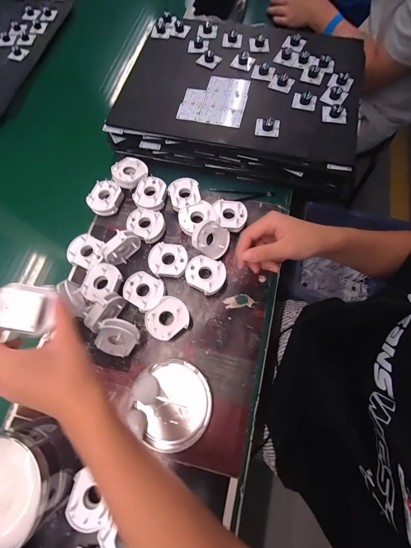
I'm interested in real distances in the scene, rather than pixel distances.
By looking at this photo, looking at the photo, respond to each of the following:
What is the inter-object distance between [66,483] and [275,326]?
0.467 metres

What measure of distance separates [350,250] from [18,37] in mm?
1031

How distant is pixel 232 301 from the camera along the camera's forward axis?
450mm

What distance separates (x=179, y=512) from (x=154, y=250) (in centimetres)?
35.3

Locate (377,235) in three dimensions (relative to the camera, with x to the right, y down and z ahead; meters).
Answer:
(0.270, -0.061, 0.389)

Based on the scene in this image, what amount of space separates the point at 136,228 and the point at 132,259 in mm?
61

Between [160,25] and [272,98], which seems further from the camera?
[160,25]

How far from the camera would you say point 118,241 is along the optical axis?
0.430 m

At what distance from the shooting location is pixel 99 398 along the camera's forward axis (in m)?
0.271

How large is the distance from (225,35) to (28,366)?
29.35 inches

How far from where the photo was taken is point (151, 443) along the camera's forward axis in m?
0.380

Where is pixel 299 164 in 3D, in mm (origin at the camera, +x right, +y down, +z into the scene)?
(176, -203, 461)

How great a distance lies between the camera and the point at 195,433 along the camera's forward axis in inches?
15.29

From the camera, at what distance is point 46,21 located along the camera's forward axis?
2.382ft

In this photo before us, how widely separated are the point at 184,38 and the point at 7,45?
519 mm

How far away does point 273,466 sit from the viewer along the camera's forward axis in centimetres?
53.8

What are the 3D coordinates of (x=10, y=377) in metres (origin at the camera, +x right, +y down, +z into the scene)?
(-0.194, 0.103, 0.247)

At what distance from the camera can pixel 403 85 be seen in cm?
67.9

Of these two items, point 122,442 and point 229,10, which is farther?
point 229,10

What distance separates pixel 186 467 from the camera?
37.4cm

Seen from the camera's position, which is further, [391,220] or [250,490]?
[391,220]

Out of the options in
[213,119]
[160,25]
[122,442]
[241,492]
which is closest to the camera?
[122,442]

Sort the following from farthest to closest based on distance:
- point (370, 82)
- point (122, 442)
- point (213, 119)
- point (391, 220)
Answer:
point (391, 220), point (370, 82), point (213, 119), point (122, 442)
